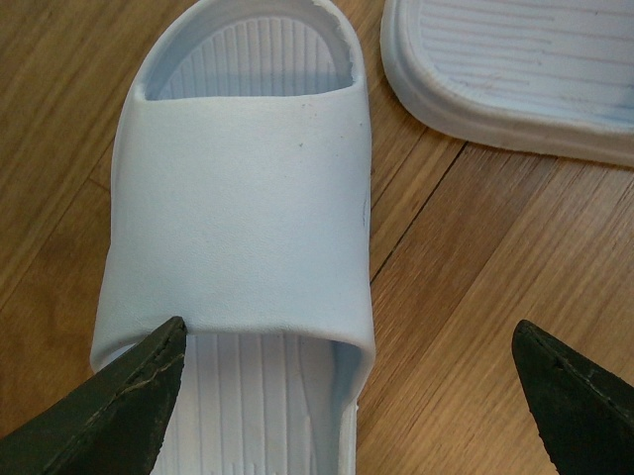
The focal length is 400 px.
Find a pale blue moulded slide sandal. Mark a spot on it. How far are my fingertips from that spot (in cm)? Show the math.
Where the fingertips would meet: pixel (348, 330), depth ≈ 10.0 cm
Pale blue moulded slide sandal: pixel (241, 160), depth ≈ 12.2 cm
Forward = object depth - fingertip depth = 12.2 - 10.0 = 2.2 cm
Right of the fingertips ≈ -3.1 cm
Down from the fingertips ≈ -4.8 cm
Total distance = √(forward² + right² + down²) = √(2.2² + (-3.1)² + (-4.8)²) = 6.1 cm
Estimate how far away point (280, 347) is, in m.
0.161
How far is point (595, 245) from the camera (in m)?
0.166
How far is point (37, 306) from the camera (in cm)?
16.1
